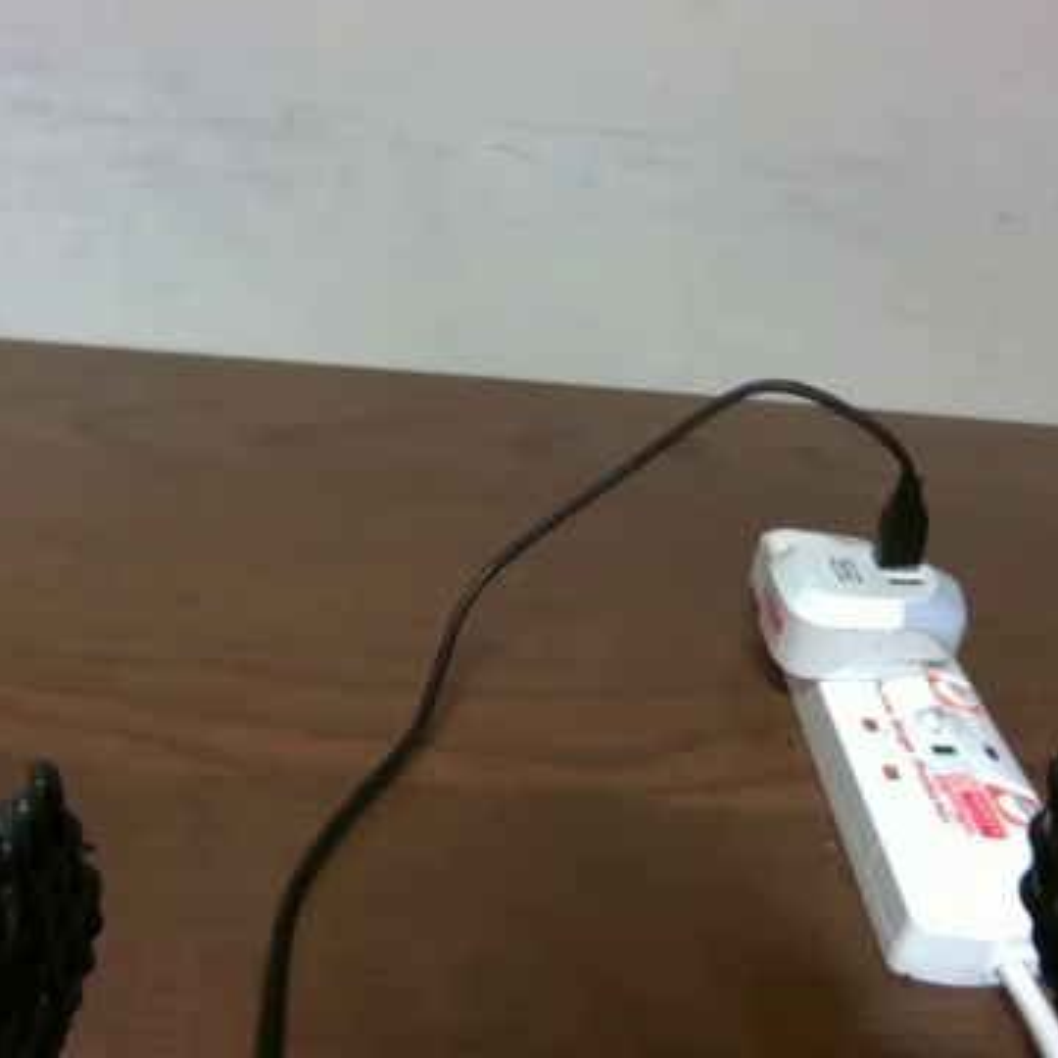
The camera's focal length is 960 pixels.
### Looking at the strip, how wide is it (centimeters)?
6.7

### Looking at this picture, how long is the strip (centimeters)?
16.0

### Work out how far the strip is from the camera's viewpoint. I need it in centimeters.
30.4

